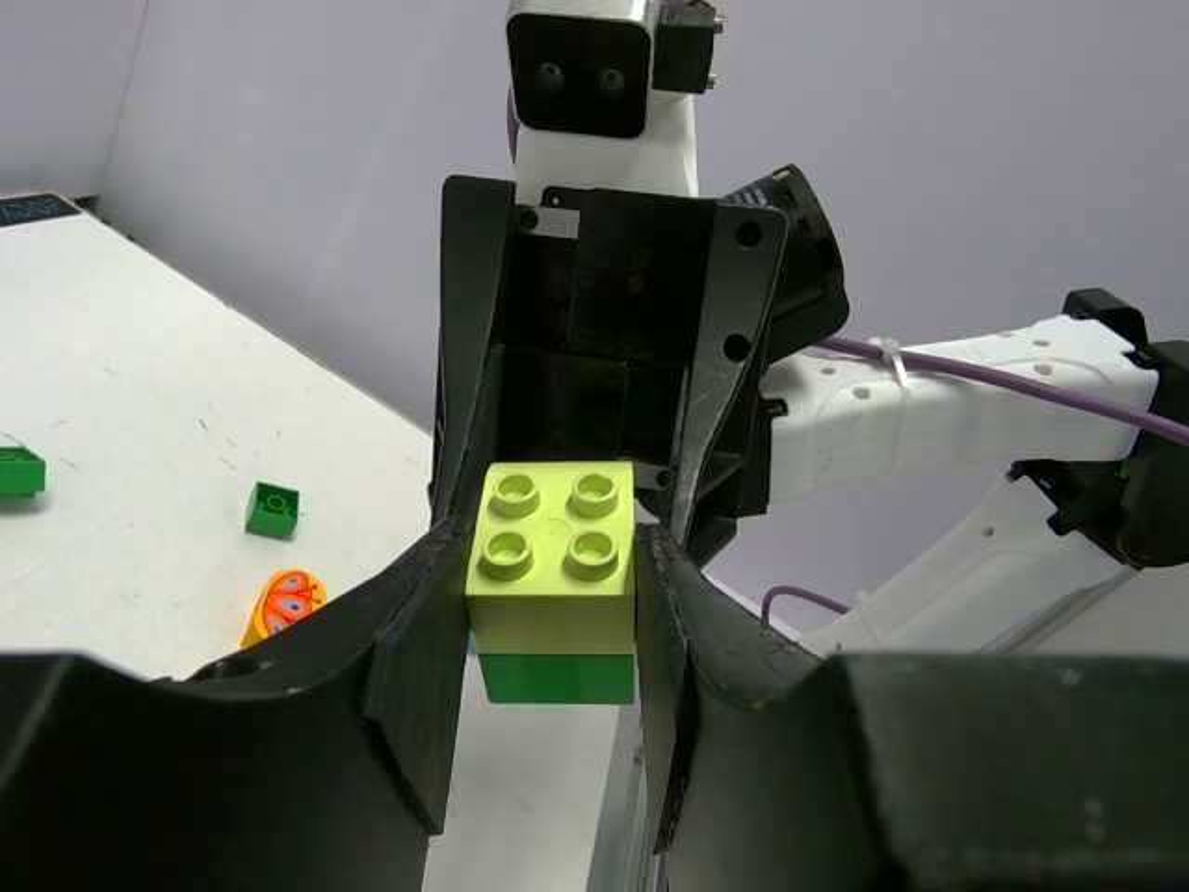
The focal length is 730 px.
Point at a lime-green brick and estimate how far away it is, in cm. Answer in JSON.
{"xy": [550, 584], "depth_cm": 13.4}
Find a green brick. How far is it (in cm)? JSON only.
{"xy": [591, 679], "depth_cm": 15.1}
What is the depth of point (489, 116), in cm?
65.8
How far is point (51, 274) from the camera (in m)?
0.609
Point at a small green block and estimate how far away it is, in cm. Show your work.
Pixel: (274, 502)
Edge pixels: (248, 505), (298, 518)
Size in the image = sqrt((298 - 248)^2 + (518 - 505)^2) = 52 px
True size: about 3.6 cm
Depth = focal length * true size / size in the image = 730 * 3.6 / 52 = 50.5 cm
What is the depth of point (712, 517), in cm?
23.2
